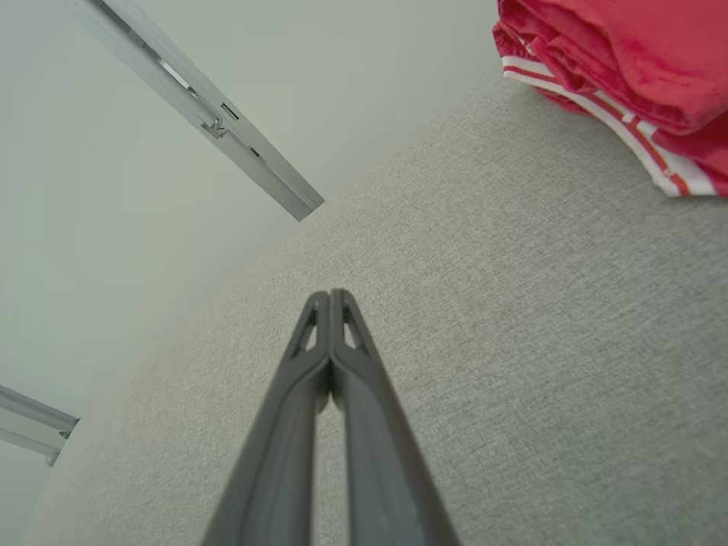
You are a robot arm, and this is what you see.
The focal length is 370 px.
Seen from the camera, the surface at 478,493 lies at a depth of 15.7 centimeters.
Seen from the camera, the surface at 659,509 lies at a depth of 12.6 centimeters.
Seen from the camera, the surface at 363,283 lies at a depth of 27.5 centimeters.
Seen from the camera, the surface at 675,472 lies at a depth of 13.0 centimeters.
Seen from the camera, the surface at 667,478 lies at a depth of 13.0 centimeters.
